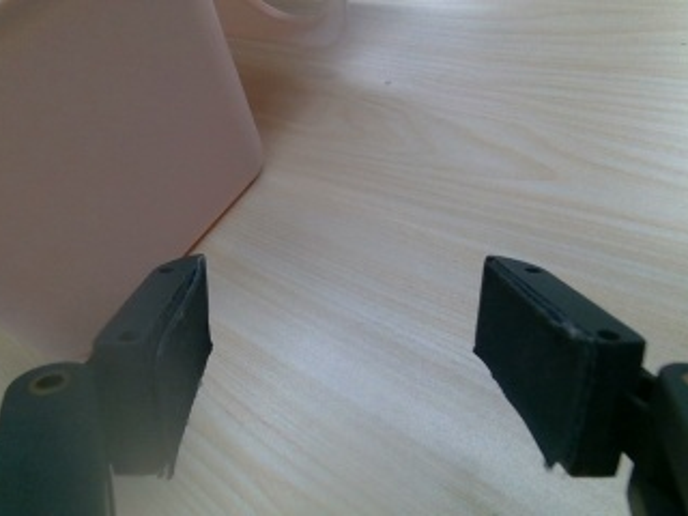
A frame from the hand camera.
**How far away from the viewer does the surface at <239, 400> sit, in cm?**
18.5 centimeters

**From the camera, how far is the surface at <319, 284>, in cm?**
21.1 centimeters

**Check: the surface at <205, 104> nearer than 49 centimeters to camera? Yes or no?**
Yes

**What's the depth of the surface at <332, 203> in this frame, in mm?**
238 millimeters

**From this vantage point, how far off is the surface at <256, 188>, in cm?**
25.4 centimeters

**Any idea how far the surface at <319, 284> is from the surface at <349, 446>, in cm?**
7.1 centimeters

